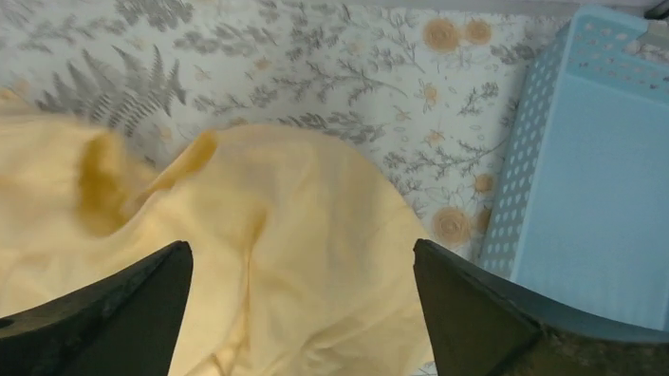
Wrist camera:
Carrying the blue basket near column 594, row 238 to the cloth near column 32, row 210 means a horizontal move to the left in the frame.
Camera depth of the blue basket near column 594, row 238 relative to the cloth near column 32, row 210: farther.
